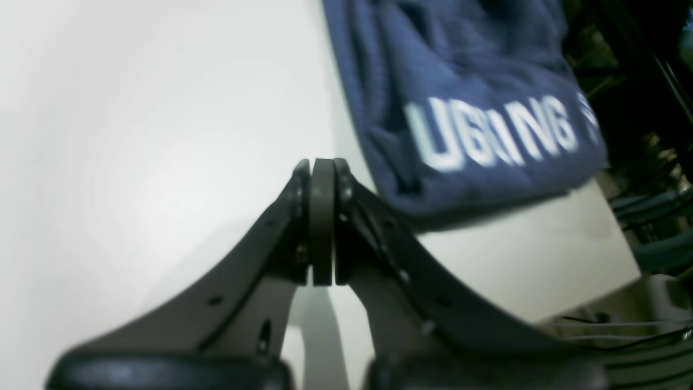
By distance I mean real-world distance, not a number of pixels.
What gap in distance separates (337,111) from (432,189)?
88 millimetres

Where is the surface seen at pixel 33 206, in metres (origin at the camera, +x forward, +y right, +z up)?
(0.126, -0.135, -0.005)

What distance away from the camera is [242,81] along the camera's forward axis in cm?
18.5

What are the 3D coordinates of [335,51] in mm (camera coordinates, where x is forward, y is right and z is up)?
(219, -8, 106)

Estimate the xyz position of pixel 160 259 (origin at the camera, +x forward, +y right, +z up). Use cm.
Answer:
(13.9, -8.7, -3.0)

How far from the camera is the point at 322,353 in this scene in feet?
0.488

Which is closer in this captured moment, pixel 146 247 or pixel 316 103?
pixel 146 247

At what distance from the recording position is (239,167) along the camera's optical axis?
167 mm

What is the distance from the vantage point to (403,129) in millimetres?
184

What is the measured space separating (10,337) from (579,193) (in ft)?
1.300

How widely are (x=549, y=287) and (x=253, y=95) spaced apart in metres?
0.240

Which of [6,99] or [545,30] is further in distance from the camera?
[545,30]

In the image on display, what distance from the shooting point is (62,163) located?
135 millimetres

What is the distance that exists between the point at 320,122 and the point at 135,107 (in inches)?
4.08

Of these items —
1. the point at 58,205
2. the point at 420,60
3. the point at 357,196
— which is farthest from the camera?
the point at 420,60

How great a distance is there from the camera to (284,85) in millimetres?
197

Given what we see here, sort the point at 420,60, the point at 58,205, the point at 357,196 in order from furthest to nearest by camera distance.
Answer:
the point at 420,60 → the point at 58,205 → the point at 357,196

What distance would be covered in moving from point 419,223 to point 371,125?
0.228ft

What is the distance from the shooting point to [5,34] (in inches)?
5.56

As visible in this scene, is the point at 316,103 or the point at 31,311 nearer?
the point at 31,311

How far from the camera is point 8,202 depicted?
0.123 m

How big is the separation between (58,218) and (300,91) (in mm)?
144

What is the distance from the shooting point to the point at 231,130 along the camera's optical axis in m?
0.172
